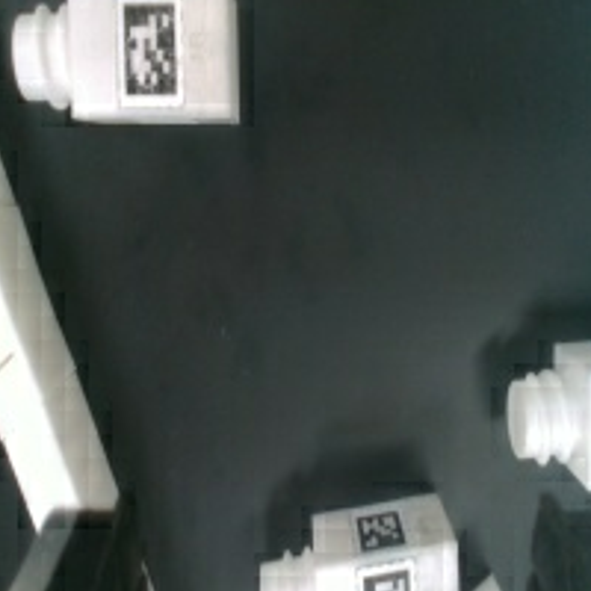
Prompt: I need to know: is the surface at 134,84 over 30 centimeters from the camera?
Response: no

